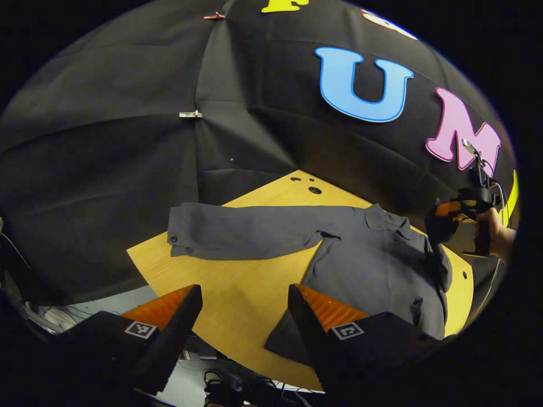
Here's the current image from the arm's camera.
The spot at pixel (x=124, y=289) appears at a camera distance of 70.0 cm.
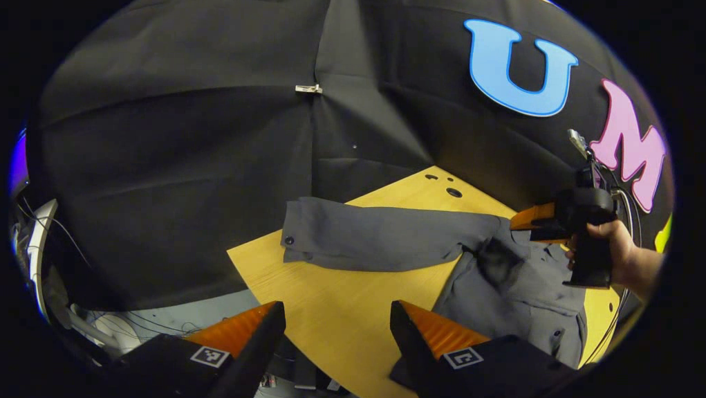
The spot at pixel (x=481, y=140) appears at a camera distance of 58.8 cm.
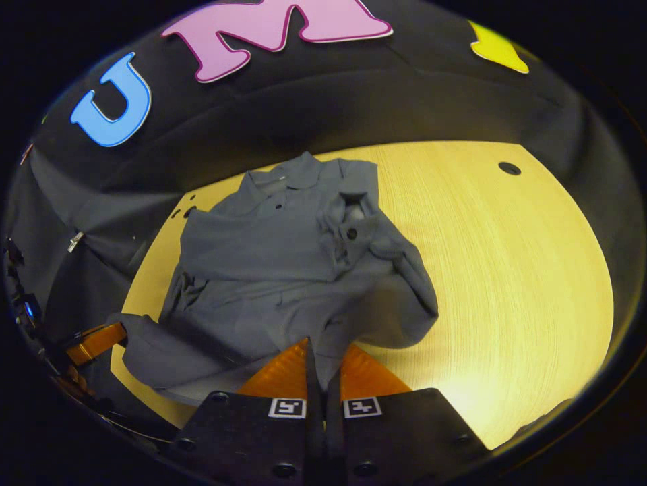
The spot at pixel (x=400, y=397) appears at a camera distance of 6.1 cm.
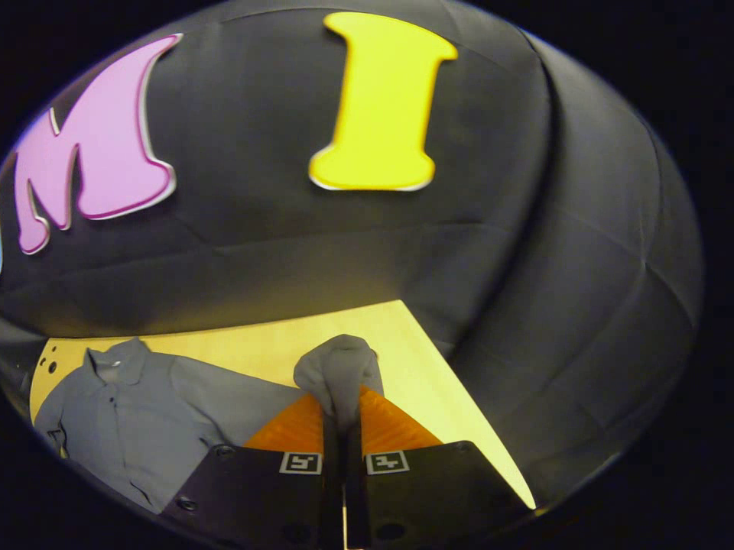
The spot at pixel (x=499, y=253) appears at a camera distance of 48.5 cm.
